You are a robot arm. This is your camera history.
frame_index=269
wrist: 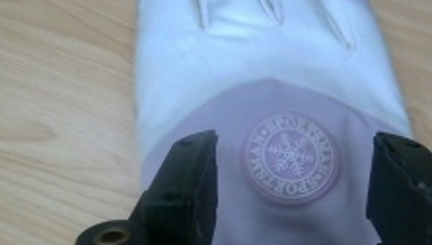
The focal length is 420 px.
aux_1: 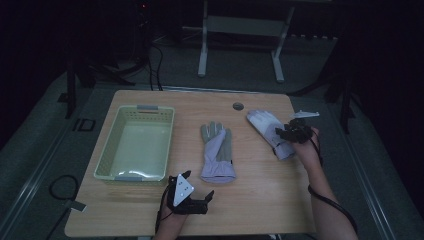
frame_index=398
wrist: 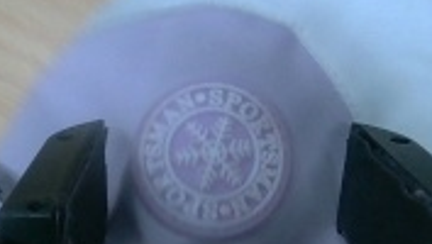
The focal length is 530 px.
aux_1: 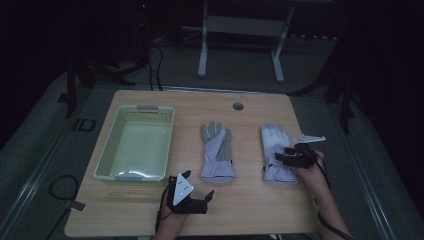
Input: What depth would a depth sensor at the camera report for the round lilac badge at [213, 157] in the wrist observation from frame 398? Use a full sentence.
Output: The distance between the lens and the round lilac badge at [213, 157] in the wrist observation from frame 398 is 9.9 cm.
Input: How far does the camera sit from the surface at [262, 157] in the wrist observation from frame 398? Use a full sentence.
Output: The range from the camera to the surface at [262, 157] in the wrist observation from frame 398 is 9.9 cm.
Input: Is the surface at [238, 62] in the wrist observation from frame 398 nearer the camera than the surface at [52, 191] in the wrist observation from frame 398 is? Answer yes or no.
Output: no
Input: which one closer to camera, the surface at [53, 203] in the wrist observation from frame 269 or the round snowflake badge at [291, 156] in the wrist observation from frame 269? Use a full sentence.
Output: Comparing the surface at [53, 203] in the wrist observation from frame 269 and the round snowflake badge at [291, 156] in the wrist observation from frame 269, the smaller distance from the camera belongs to the round snowflake badge at [291, 156] in the wrist observation from frame 269.
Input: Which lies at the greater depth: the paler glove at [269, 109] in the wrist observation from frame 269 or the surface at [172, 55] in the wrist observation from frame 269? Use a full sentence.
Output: Out of the paler glove at [269, 109] in the wrist observation from frame 269 and the surface at [172, 55] in the wrist observation from frame 269, the one further from the camera is the surface at [172, 55] in the wrist observation from frame 269.
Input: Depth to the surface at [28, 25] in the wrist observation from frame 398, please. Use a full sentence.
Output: From the lens, the surface at [28, 25] in the wrist observation from frame 398 is about 16.8 cm away.
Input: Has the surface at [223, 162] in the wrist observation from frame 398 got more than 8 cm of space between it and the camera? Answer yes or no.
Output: yes
